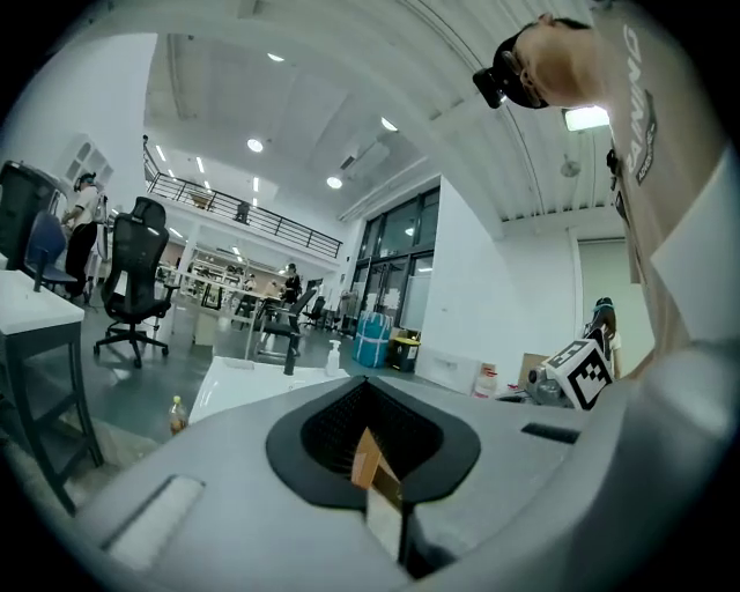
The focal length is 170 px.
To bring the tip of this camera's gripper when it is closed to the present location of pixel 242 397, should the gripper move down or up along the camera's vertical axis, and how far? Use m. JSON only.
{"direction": "down", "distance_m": 0.248}

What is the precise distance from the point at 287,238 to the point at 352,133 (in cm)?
417.6

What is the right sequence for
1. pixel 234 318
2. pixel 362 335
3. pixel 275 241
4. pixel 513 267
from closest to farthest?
pixel 234 318
pixel 513 267
pixel 362 335
pixel 275 241

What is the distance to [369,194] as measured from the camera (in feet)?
17.80

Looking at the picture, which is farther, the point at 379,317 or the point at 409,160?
the point at 409,160

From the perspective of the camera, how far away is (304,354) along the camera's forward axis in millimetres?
2671

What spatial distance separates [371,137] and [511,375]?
588.8 centimetres

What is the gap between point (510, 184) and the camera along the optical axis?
1537 millimetres

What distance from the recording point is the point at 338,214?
7.12 meters

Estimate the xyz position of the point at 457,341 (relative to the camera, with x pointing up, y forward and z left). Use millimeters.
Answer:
(-792, 2566, -1467)

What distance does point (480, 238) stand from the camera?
8.530ft

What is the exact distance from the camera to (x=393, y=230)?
5288mm

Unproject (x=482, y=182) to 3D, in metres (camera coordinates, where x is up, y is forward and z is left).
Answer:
(1.342, 1.668, -1.410)

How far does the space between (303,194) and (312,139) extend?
2313 millimetres

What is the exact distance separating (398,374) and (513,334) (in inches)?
71.78

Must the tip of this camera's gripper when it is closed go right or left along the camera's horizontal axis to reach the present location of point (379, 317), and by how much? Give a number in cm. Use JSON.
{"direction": "right", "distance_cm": 21.6}

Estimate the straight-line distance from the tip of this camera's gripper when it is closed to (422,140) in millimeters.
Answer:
1859

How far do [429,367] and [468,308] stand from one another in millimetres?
1162

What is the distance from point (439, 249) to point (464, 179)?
1.79m

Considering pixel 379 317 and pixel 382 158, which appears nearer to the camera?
pixel 379 317

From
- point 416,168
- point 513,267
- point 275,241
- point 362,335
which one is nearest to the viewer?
point 513,267

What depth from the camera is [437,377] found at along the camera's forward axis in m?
2.51

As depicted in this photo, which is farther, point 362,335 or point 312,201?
point 312,201

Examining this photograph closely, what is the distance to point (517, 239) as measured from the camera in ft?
6.82

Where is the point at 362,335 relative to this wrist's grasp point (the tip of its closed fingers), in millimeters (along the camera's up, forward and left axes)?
(-693, 2837, 73)

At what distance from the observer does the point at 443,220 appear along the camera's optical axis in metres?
3.33

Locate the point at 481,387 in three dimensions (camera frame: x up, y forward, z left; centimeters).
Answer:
(-114.5, 171.3, -138.2)
